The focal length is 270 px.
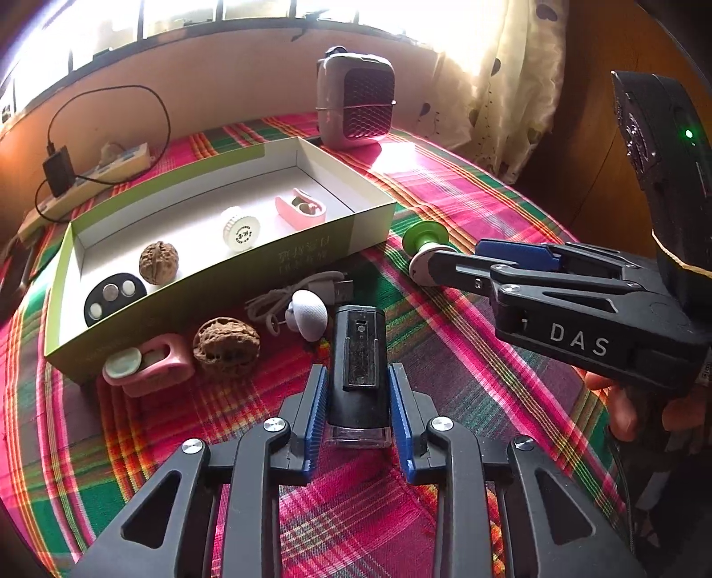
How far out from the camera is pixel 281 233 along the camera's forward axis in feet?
0.626

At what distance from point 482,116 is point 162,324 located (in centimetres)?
80.2

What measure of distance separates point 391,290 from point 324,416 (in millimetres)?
94

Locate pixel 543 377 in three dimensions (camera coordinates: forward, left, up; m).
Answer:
(0.141, -0.120, -0.048)

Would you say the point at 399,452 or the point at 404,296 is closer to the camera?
the point at 399,452

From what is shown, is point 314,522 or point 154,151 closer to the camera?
point 314,522

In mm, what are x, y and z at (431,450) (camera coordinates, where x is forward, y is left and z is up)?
(70, -22, -44)

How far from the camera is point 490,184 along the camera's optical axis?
0.318 meters

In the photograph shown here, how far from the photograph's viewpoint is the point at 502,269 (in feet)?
0.335

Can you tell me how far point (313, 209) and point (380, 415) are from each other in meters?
0.149

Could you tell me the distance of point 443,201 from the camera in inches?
10.07

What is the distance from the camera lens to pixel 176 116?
1.034ft

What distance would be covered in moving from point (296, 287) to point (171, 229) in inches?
5.25

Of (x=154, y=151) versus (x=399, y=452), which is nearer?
(x=399, y=452)

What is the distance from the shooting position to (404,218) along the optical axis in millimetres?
223

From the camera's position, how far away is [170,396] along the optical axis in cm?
10.8

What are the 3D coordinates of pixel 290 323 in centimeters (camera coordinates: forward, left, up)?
(12.8, 3.1, -1.0)

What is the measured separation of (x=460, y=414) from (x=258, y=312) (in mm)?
119

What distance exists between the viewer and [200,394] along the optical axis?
11.3 cm

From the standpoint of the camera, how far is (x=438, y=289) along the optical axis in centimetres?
17.6

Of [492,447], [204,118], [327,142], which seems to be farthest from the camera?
[204,118]

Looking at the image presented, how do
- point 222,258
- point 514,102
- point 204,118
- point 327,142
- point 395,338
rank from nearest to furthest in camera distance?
1. point 395,338
2. point 222,258
3. point 327,142
4. point 204,118
5. point 514,102

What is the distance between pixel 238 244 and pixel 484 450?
173 millimetres
